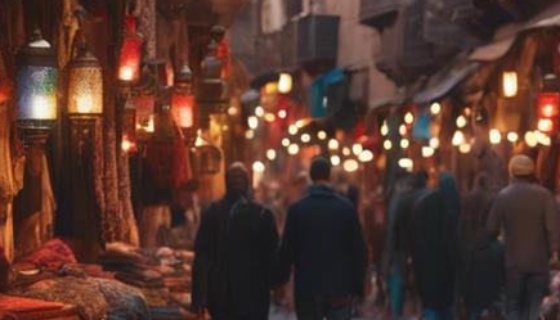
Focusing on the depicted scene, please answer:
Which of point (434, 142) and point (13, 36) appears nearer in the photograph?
point (13, 36)

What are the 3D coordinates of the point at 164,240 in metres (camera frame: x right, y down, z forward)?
(-1.25, 0.88, 18.79)

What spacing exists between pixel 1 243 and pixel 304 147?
36.4m

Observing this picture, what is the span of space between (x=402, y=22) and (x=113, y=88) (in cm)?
1993

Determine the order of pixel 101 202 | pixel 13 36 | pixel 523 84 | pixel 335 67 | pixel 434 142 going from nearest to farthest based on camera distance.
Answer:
pixel 13 36
pixel 101 202
pixel 523 84
pixel 434 142
pixel 335 67

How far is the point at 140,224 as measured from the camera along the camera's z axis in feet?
55.8

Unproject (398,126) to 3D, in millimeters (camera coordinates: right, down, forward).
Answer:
(2175, -615, 31800)

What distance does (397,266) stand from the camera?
23.6 meters

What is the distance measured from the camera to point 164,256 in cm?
1596

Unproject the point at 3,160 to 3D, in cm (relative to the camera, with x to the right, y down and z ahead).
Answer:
(-149, 0, 942)

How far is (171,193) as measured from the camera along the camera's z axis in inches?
667

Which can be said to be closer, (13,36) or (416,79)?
(13,36)

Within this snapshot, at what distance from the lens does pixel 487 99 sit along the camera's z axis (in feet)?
85.3

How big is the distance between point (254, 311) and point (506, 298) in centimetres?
397

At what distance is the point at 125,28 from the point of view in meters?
13.9

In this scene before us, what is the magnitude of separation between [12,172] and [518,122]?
15.2m

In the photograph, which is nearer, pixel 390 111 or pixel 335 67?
pixel 390 111

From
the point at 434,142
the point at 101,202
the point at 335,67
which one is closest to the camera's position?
the point at 101,202

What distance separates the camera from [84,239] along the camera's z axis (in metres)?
13.2

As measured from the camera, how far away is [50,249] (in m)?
11.8

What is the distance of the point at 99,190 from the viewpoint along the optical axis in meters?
12.7

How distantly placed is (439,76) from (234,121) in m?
4.06

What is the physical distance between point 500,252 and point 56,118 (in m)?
12.0
